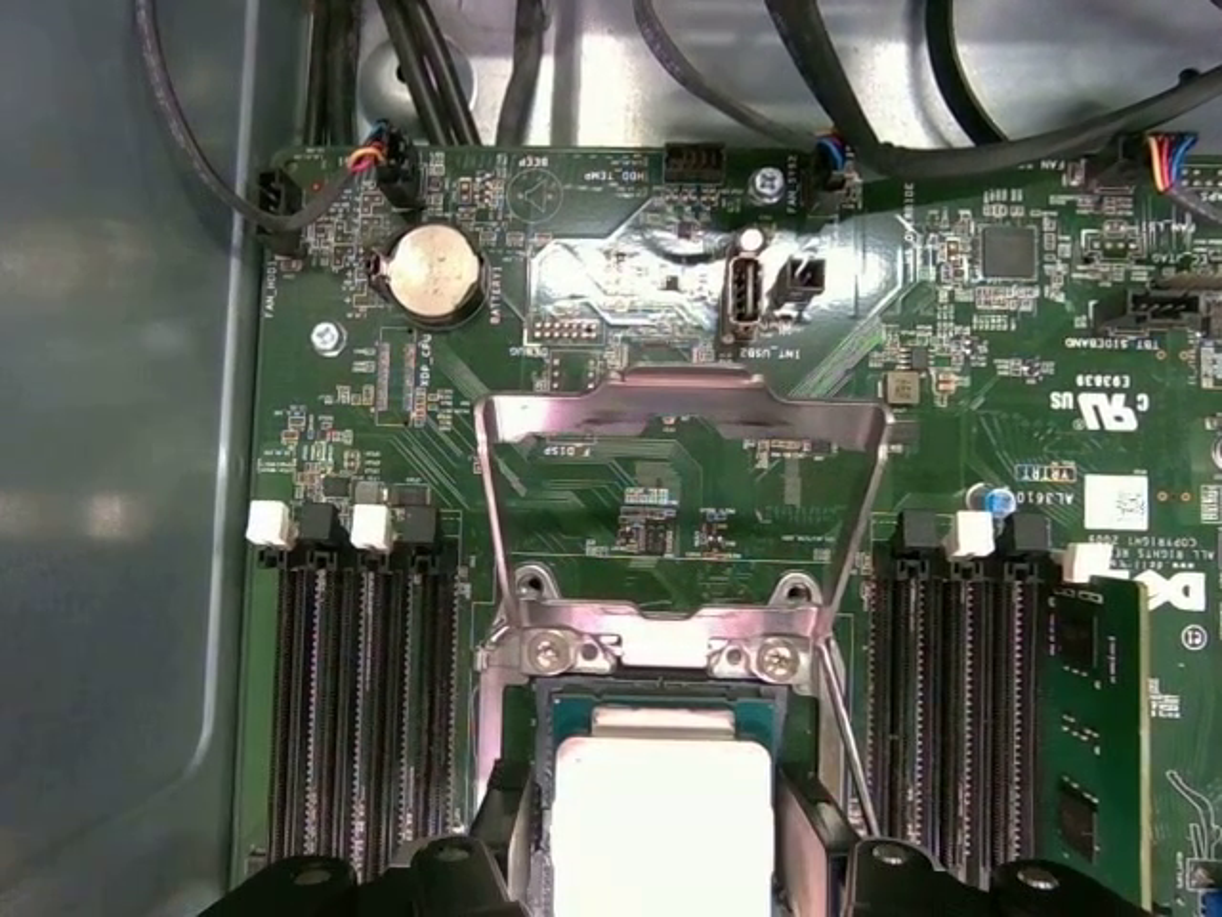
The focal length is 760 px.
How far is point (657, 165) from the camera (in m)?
0.165
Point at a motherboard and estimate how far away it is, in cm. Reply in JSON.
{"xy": [1028, 316], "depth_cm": 16.0}
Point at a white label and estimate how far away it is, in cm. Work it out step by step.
Position in the image: (1117, 497)
Edge pixels: (1085, 502), (1146, 502)
Size in the image = 1146 - 1085 = 61 px
Real size ~ 1.3 cm
Distance = focal length * real size / size in the image = 760 * 1.3 / 61 = 16.2 cm
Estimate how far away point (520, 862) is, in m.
0.120
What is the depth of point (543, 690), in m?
0.156
